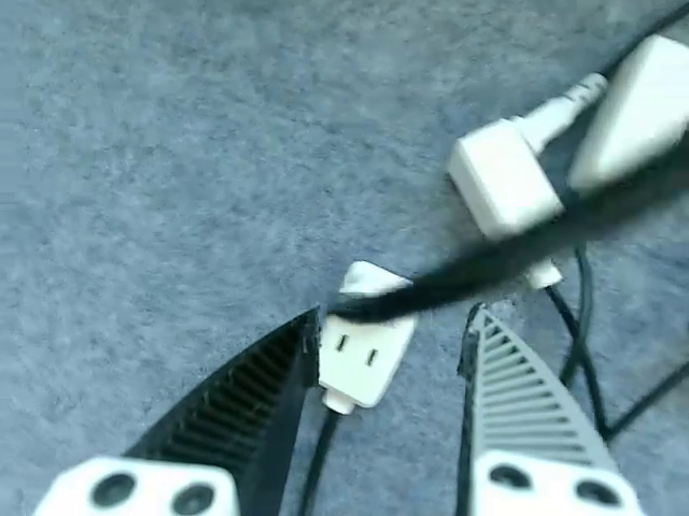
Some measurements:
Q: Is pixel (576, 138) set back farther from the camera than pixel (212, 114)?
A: No
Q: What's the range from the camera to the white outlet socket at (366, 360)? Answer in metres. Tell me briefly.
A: The depth is 0.171 m.
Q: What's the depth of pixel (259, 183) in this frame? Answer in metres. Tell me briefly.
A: About 0.203 m.
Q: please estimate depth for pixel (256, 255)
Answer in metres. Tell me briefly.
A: 0.202 m from the camera.
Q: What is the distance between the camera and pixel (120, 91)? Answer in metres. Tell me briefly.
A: The depth is 0.221 m.
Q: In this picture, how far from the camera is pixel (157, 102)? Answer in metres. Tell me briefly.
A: About 0.216 m from the camera.
